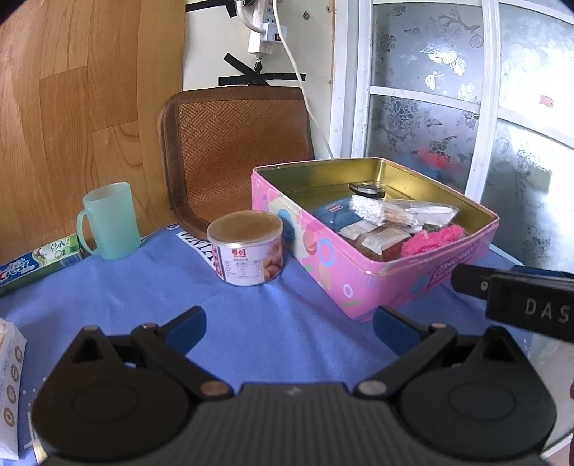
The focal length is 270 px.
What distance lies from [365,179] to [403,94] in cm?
25.9

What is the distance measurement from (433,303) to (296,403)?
27.0cm

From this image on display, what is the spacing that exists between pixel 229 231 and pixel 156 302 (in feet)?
0.376

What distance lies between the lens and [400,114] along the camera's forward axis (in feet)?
1.907

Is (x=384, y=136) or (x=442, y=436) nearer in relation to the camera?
(x=442, y=436)

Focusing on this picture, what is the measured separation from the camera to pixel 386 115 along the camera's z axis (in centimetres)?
61.0

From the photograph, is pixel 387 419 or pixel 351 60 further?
pixel 351 60

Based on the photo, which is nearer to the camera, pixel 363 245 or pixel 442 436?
pixel 442 436

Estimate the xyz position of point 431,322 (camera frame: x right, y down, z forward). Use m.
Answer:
(0.145, 0.080, 0.247)

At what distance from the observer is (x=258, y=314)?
255 millimetres

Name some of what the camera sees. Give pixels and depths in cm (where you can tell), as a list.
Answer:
- toothpaste box (40,264)
- round snack tub (248,247): 26.8 cm
- blue case (335,215): 36.3 cm
- pink biscuit tin (362,283): 23.0 cm
- white carton (9,387)
- mint cup (109,220): 31.7 cm

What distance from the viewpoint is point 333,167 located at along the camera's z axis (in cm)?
51.3

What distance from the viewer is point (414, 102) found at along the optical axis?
1.762 ft

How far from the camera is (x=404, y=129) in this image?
0.589 metres

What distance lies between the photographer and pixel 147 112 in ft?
1.225

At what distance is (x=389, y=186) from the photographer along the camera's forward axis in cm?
55.6

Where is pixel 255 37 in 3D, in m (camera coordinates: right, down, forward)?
(-0.075, -0.412, 0.404)

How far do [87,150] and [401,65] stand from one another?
704 millimetres
